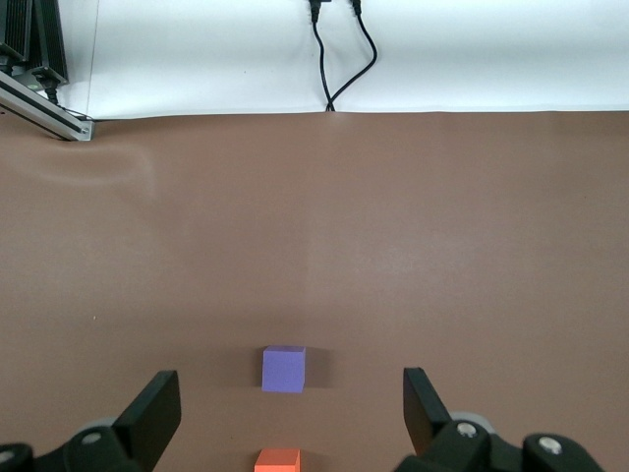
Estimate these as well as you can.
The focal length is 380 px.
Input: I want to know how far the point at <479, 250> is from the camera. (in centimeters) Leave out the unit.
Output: 63.7
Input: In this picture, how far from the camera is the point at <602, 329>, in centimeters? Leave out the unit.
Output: 61.0
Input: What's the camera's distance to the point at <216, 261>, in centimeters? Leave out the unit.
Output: 66.1
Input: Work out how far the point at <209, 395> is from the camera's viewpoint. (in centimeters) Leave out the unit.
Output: 63.2
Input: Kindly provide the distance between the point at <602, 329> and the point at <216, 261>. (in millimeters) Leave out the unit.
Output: 649
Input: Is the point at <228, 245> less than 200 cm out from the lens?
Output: Yes.
